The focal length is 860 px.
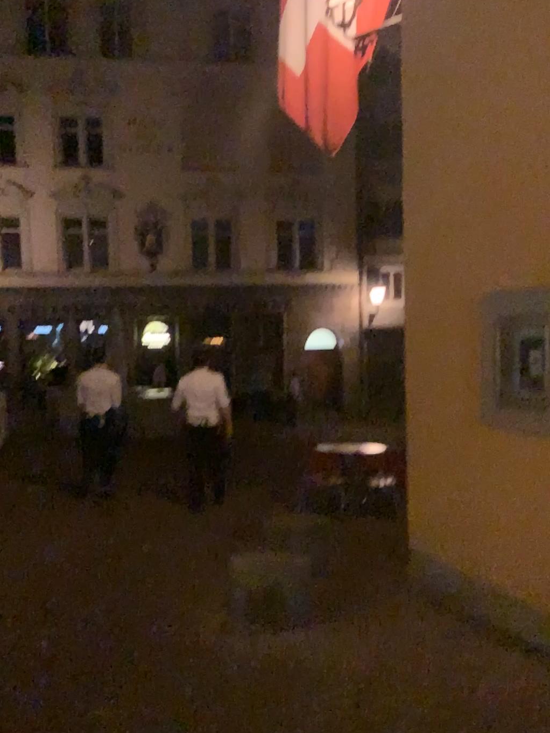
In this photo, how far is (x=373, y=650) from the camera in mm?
4359

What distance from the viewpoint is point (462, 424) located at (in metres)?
4.79

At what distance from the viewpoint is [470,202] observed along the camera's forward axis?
4697mm

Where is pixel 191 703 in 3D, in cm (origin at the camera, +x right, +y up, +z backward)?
(-38, -155, -388)

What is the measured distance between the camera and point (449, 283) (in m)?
4.84

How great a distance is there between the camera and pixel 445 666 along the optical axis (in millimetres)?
4130

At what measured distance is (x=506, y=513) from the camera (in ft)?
14.5

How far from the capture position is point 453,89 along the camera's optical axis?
4.78m

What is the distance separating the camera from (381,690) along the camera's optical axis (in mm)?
3938

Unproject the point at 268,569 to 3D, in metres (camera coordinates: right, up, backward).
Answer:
(-0.04, -1.18, -4.92)

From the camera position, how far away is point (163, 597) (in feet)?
16.2
